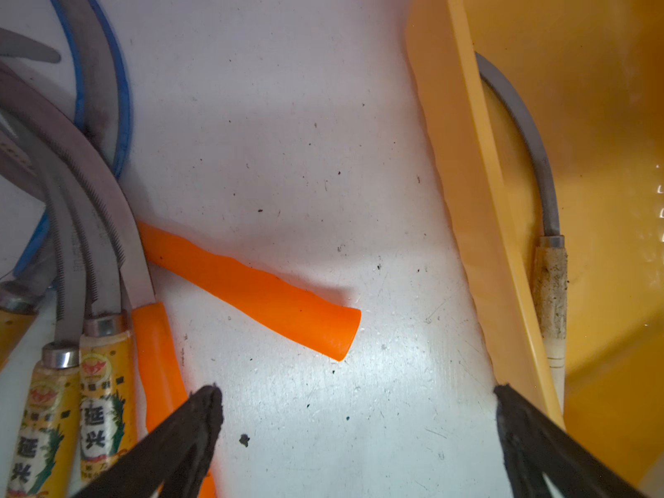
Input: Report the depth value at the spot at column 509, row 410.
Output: 82 millimeters
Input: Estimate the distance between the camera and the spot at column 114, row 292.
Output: 156 millimeters
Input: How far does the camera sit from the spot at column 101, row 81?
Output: 154 millimeters
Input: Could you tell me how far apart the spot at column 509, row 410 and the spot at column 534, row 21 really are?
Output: 262 millimeters
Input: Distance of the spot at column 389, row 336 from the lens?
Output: 196 millimeters
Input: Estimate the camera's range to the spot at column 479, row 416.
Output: 214 millimeters
